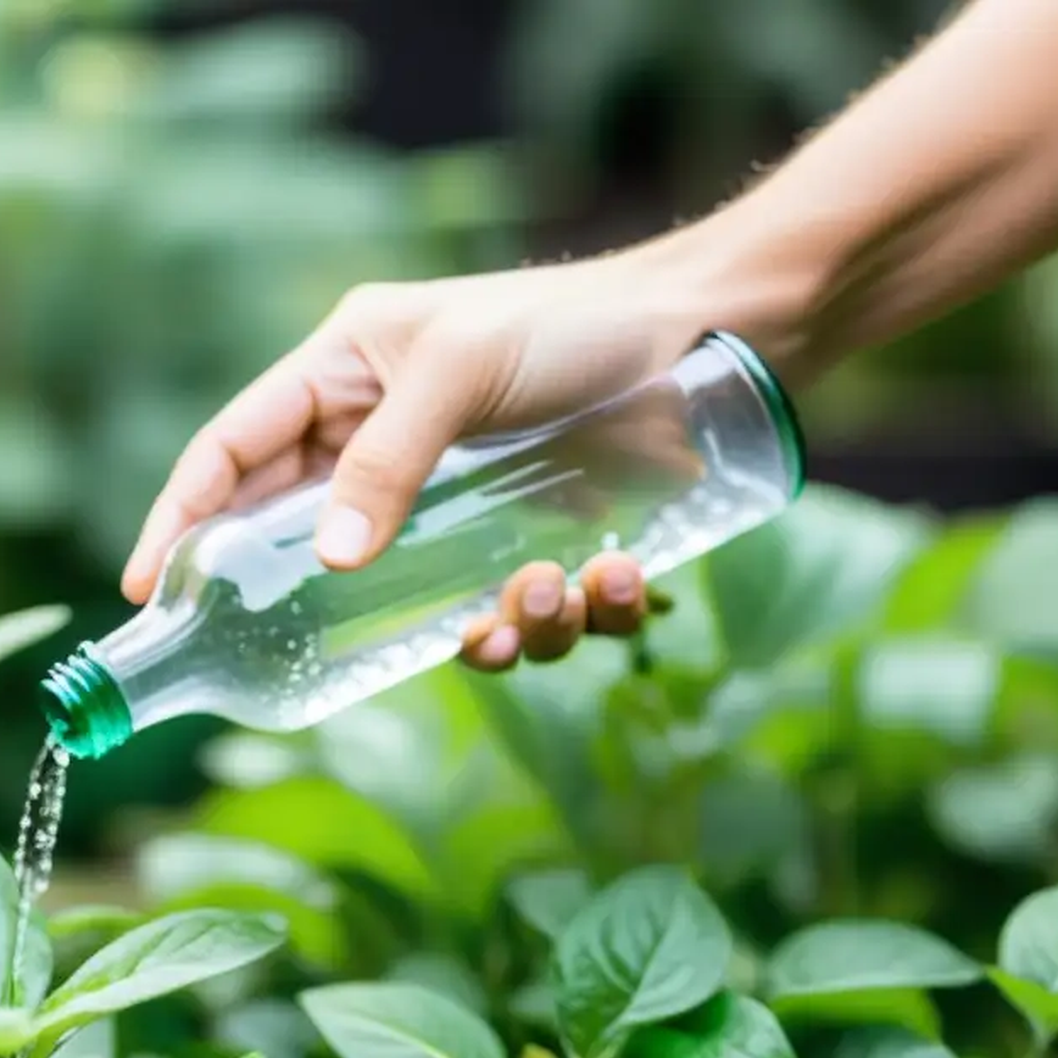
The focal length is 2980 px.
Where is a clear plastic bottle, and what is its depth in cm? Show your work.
Location: (443, 556)
Edges: (46, 712), (792, 411)
Size in pixels = sqrt((792 - 46)^2 + (712 - 411)^2) = 804 px
Actual size: about 22.8 cm
Depth = focal length * actual size / size in pixels = 2980 * 22.8 / 804 = 84.5 cm
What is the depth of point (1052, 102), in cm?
81.2
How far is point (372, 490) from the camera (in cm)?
76.9
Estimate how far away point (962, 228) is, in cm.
84.2
